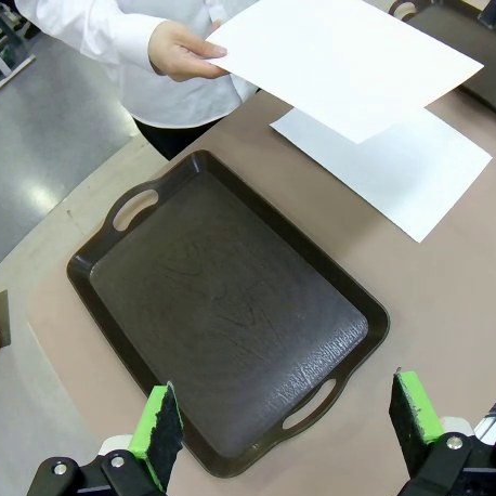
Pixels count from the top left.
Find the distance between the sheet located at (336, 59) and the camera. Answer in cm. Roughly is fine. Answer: 38 cm.
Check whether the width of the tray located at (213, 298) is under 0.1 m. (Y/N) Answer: N.
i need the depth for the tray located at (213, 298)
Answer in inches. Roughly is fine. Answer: 20 in.
